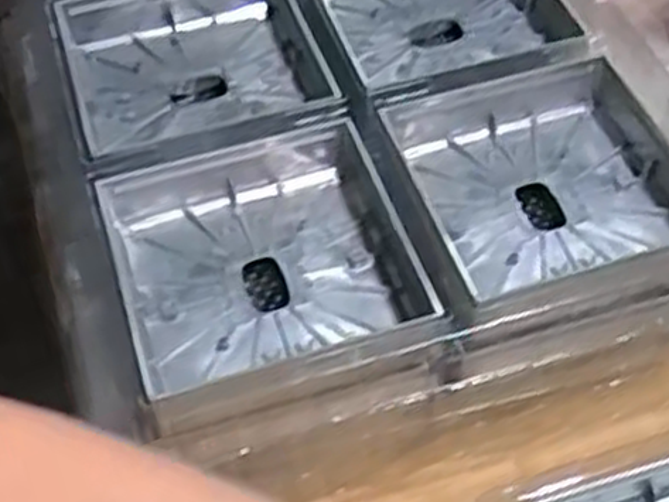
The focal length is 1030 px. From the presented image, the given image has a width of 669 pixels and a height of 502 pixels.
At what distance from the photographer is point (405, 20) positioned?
64.8cm

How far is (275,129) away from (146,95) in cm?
10.4

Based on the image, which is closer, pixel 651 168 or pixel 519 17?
pixel 651 168

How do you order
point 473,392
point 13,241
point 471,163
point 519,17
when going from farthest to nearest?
point 13,241, point 519,17, point 471,163, point 473,392

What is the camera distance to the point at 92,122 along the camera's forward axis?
0.58 meters

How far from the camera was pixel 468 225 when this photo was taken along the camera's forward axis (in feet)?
1.74

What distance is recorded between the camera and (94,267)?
58.0 cm

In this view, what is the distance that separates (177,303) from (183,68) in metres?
0.17

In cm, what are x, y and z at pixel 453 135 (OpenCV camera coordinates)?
(6.6, -6.4, 57.2)

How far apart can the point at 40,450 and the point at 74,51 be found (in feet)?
1.24

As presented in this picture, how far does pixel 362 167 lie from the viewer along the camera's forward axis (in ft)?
1.86

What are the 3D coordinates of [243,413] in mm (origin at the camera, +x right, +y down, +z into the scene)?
(-40, 73, 464)

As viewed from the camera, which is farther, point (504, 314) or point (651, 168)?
point (651, 168)

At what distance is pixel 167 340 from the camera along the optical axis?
1.619 feet

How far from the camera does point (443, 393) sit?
50.6cm

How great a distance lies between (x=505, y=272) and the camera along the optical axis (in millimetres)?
516

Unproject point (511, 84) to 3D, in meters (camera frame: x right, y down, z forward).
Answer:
(0.096, -0.091, 0.560)

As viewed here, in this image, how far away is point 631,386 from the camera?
21.95 inches

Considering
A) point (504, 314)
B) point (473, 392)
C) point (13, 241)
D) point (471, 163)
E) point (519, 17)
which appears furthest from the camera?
point (13, 241)

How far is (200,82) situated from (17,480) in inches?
14.10

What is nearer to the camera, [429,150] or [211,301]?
[211,301]

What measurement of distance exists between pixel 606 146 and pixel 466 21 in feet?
0.43

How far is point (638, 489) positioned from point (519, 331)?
0.325 ft
